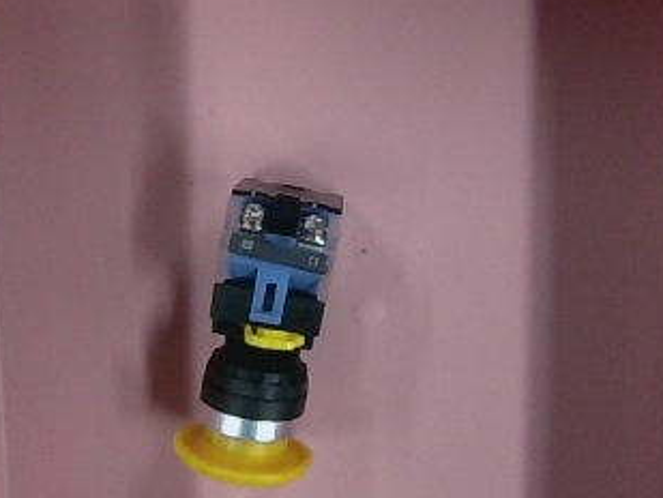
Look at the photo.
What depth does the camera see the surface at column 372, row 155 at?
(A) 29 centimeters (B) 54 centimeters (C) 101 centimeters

A

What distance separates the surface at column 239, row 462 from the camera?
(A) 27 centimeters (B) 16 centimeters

A

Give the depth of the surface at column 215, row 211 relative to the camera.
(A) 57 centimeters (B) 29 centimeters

B

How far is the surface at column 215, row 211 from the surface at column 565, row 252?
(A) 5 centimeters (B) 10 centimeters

B

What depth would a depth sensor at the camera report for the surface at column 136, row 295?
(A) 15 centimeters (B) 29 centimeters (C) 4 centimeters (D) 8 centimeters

B

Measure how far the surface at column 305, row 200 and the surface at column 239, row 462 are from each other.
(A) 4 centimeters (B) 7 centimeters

B

